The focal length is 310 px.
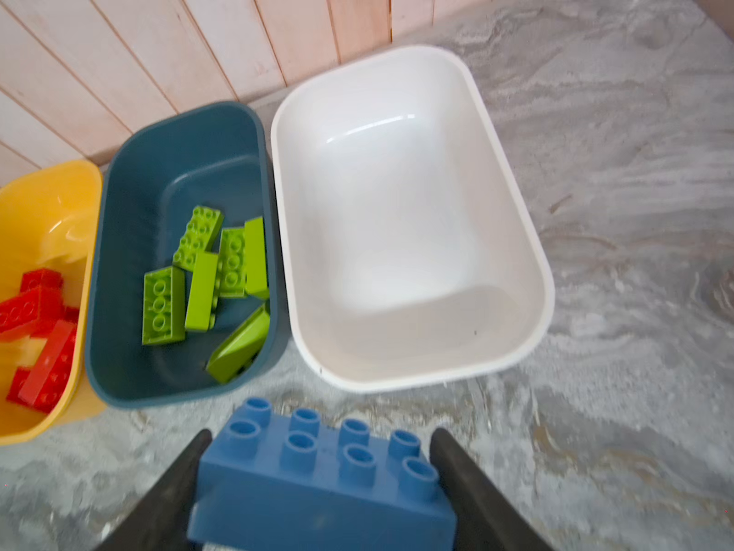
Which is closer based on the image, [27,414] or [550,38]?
[27,414]

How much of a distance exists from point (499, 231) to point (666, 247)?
13.0 centimetres

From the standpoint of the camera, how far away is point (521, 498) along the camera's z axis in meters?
0.23

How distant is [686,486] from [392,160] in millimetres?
300

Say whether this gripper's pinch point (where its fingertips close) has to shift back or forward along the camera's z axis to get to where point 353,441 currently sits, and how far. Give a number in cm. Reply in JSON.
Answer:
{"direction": "back", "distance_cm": 1.7}

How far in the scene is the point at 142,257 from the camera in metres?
0.28

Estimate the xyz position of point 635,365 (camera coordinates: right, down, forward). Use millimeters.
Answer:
(186, 59, 246)

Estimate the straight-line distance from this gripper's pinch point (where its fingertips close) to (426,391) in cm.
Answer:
17.2

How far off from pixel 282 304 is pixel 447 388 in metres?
0.14

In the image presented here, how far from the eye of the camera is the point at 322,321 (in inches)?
9.85

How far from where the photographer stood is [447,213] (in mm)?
290

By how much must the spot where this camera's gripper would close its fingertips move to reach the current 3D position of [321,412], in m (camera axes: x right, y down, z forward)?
(-0.027, 0.057, 0.161)

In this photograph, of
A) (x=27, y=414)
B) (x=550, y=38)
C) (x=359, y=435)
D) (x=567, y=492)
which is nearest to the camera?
(x=359, y=435)

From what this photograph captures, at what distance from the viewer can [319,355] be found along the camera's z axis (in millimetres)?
211

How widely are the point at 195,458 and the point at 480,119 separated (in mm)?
257

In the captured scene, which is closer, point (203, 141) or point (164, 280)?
point (164, 280)

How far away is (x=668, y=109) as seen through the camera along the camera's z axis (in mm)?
299

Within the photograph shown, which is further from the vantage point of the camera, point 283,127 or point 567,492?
point 283,127

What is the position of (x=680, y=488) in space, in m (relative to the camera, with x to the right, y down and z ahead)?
(0.194, 0.124, 0.225)

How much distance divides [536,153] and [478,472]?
0.30 m

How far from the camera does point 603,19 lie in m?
0.33

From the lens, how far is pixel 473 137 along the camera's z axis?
25.6 cm

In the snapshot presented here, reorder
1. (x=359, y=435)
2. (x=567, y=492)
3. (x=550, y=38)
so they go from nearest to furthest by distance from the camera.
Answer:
1. (x=359, y=435)
2. (x=567, y=492)
3. (x=550, y=38)

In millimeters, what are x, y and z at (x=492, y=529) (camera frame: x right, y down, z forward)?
(21, 41, 58)

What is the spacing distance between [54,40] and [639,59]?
565mm

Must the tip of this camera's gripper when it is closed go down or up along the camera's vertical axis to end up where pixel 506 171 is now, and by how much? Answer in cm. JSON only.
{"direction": "up", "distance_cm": 11.6}

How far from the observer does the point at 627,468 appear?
0.754 feet
